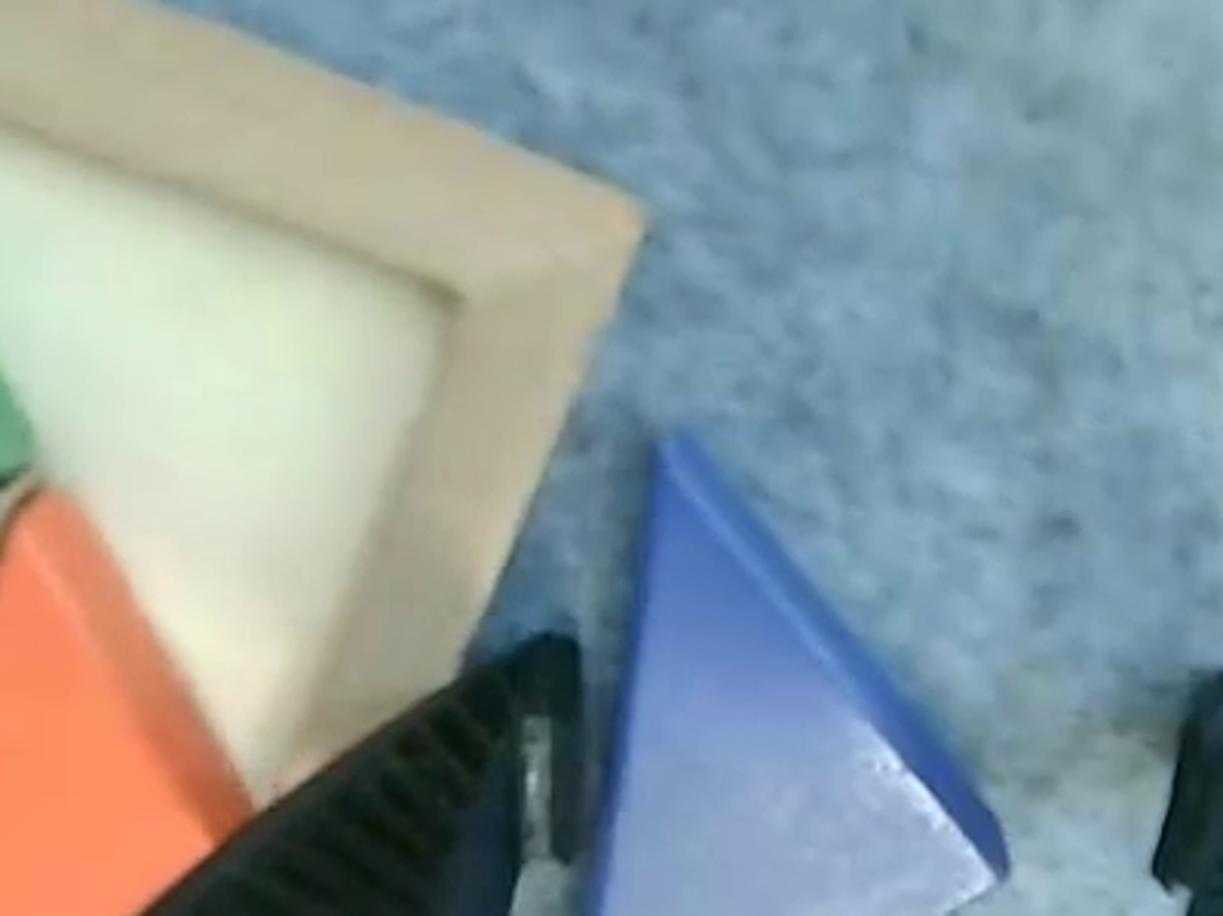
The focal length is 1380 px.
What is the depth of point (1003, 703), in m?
0.12
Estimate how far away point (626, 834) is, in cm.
11.5
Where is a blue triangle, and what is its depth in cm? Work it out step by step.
Pixel: (789, 819)
Endpoints: (610, 772), (1001, 833)
Apparent span = √((1001 − 610)² + (833 − 772)²) = 396 px
Actual span ≈ 3.4 cm
Distance = focal length × actual span / apparent span = 1380 × 3.4 / 396 = 11.8 cm
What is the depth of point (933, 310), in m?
0.11
